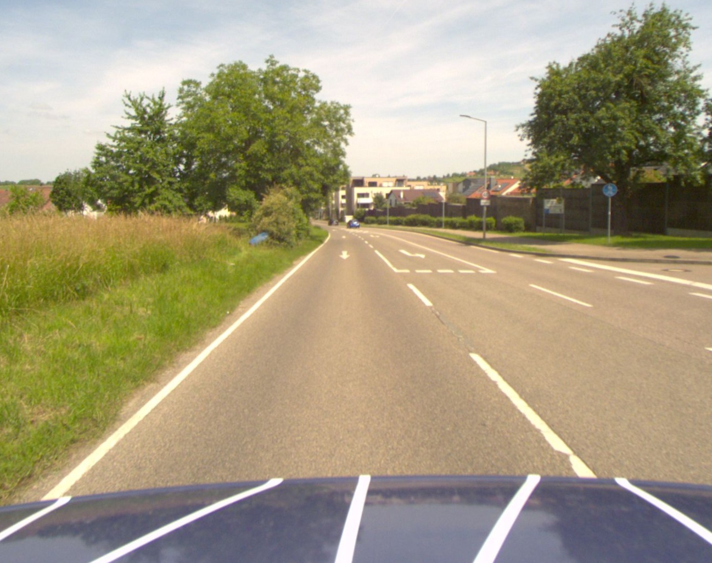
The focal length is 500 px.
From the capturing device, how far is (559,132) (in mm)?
25639

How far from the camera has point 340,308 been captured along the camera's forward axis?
31.1ft

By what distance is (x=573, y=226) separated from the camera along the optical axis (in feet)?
118

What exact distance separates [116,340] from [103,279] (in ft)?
8.08

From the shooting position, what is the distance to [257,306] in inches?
393

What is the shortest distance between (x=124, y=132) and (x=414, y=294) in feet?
85.7

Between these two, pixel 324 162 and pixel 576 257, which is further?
pixel 324 162

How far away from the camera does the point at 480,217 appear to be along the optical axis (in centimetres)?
4916

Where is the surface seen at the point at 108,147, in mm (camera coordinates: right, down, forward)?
(-15398, -8396, 30685)

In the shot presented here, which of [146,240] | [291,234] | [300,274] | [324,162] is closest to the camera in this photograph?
[146,240]

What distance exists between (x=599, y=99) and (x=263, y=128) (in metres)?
18.9

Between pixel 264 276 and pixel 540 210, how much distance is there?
31.1 meters

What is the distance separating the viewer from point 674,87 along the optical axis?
949 inches

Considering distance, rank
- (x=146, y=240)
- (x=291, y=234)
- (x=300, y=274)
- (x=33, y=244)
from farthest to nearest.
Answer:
(x=291, y=234) > (x=300, y=274) > (x=146, y=240) > (x=33, y=244)

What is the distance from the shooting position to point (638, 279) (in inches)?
533

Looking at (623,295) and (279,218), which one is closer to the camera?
(623,295)

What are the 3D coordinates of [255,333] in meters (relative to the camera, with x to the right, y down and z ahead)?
(-1.50, 0.75, 7.64)

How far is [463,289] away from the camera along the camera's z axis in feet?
38.5

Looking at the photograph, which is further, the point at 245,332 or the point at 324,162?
the point at 324,162

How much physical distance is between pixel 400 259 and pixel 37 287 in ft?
47.3

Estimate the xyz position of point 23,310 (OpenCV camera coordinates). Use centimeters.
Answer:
(-407, 33, 628)

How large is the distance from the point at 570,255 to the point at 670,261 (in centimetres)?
375

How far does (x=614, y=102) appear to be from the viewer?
78.8ft
